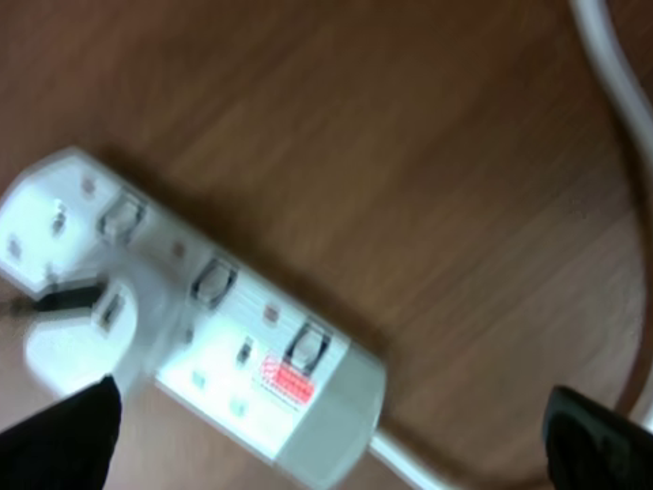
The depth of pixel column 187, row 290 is 8.1 in.
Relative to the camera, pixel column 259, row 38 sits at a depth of 8.9 in.
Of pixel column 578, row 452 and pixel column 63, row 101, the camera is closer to pixel column 578, row 452.
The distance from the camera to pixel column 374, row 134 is 8.8 in.
